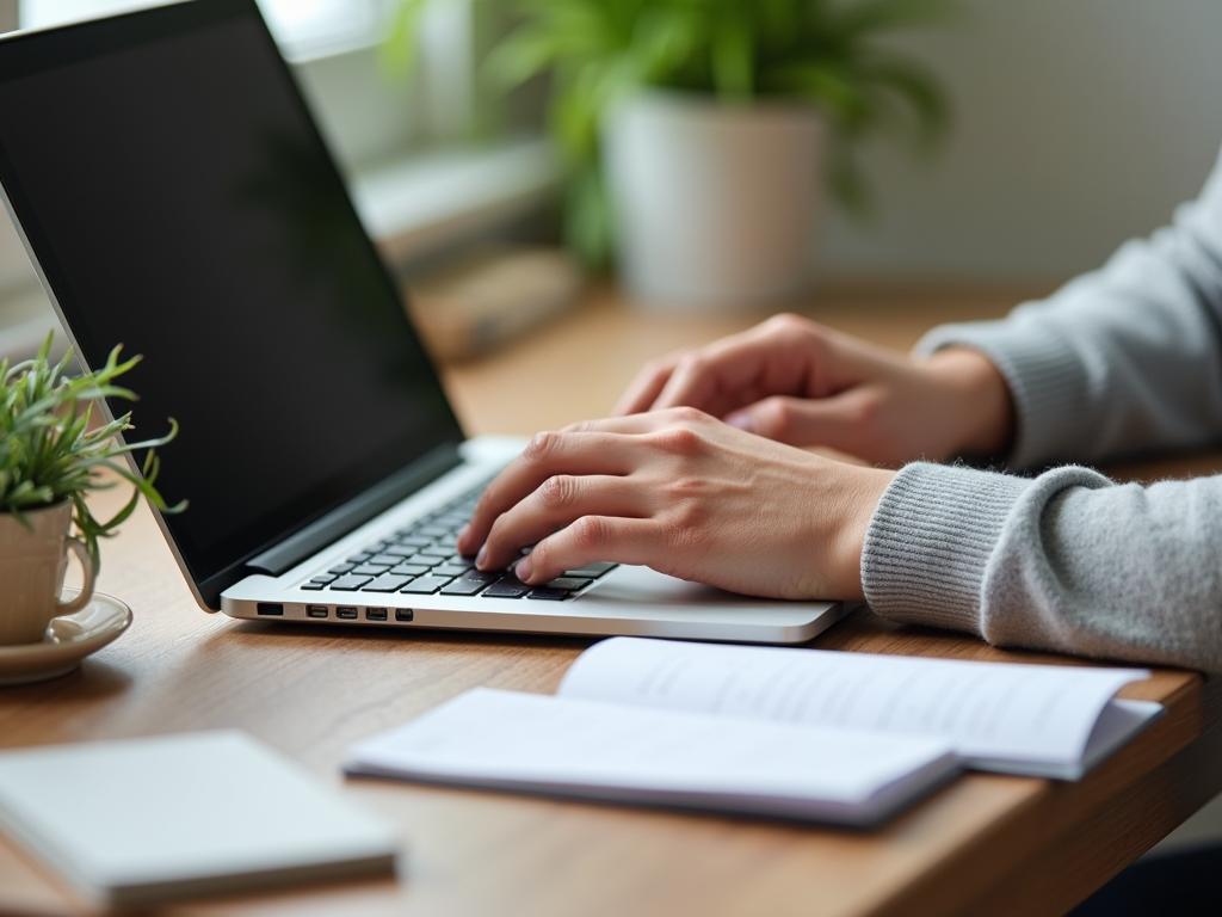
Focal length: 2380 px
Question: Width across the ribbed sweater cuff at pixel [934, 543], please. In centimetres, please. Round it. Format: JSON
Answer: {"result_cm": 6}

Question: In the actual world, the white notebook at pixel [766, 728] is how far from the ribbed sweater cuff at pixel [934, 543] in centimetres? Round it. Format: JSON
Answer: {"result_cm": 14}

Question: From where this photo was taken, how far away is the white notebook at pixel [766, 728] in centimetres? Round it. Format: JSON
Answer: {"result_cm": 80}

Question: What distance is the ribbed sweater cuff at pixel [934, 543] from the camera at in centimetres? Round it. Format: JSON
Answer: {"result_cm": 91}

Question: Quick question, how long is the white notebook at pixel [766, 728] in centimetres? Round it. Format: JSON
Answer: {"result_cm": 27}

